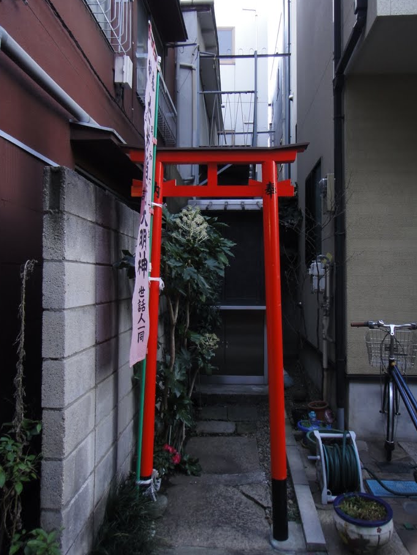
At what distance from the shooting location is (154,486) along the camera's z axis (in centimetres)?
396

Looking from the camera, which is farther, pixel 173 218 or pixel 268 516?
pixel 173 218

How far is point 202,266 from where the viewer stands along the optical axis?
4.69 m

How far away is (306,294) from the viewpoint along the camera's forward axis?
8073mm

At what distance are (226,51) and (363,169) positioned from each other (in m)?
15.2

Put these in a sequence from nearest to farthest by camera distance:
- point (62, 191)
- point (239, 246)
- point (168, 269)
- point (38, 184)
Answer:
1. point (62, 191)
2. point (38, 184)
3. point (168, 269)
4. point (239, 246)

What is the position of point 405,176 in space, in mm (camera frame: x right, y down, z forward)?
(2368, -1221, 5313)

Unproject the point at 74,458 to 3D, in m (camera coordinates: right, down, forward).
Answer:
(-0.80, 1.08, 2.72)

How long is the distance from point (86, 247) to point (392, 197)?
3924 millimetres

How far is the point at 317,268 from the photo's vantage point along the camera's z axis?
5.78m

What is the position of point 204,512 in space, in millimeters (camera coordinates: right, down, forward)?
(-31, 2039, 3931)

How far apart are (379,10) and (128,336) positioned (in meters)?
3.81

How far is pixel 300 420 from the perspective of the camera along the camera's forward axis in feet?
18.5

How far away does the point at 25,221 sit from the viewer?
335 cm

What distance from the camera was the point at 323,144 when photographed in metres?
6.60

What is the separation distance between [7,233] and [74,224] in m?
0.70

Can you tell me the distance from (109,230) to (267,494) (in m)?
2.88

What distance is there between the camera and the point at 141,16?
7.59 m

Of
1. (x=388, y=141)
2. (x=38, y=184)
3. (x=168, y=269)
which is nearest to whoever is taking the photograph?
(x=38, y=184)

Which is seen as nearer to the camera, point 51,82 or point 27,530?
point 27,530

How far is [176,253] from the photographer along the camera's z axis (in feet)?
14.0

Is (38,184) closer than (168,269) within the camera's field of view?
Yes

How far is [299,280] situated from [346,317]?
3330 millimetres
